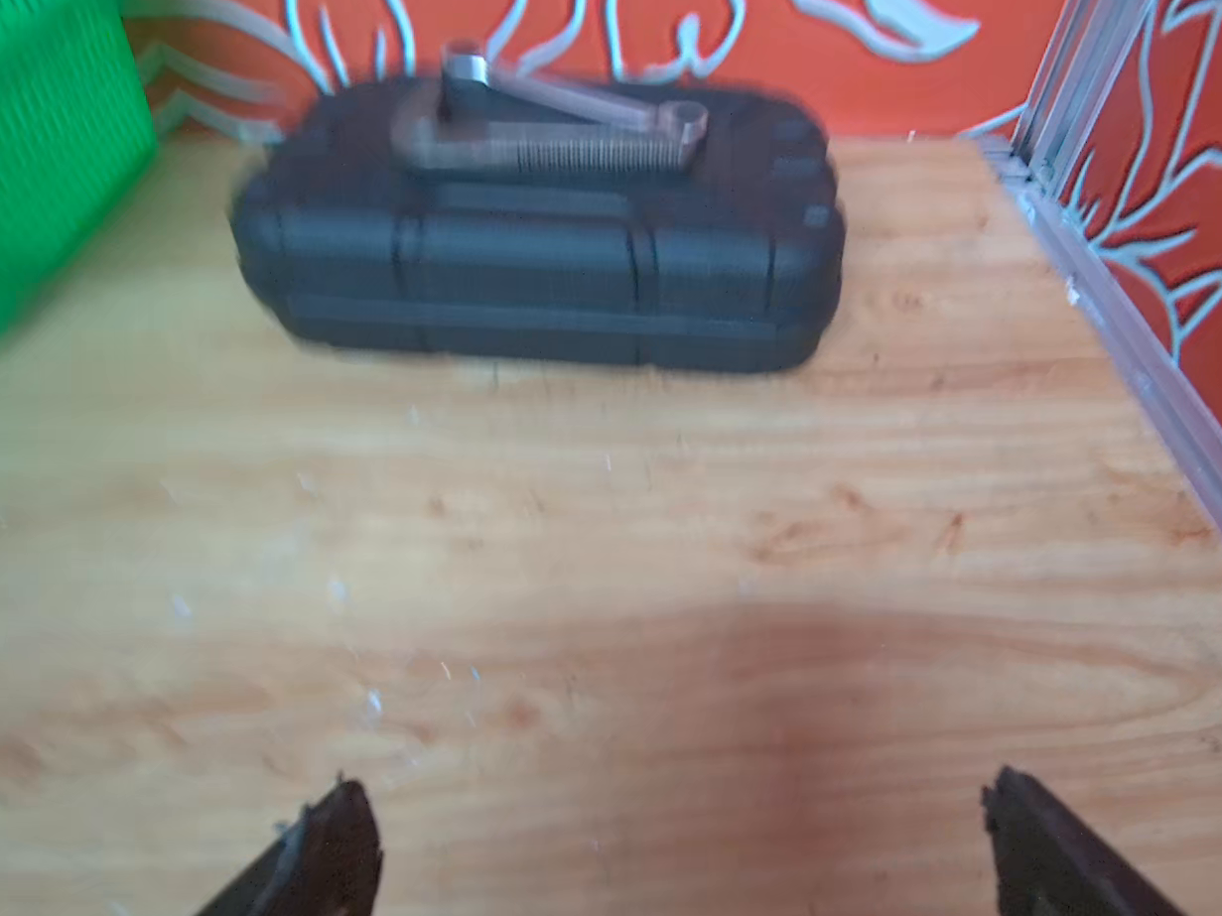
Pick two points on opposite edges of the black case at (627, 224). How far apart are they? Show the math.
Actual size ≈ 23.4 cm
Opposite edges: (236, 200), (843, 238)
Size in the image = √((843 - 236)² + (238 - 200)²) = 608 px
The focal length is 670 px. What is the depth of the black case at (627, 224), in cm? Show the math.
Distance from the camera = focal length × actual size / size in the image = 670 × 23.4 / 608 = 25.8 cm
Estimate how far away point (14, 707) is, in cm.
20.4
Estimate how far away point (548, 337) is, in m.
0.28
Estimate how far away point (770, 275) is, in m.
0.25
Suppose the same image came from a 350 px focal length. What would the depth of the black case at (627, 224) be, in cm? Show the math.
Distance from the camera = focal length × actual size / size in the image = 350 × 23.4 / 608 = 13.5 cm
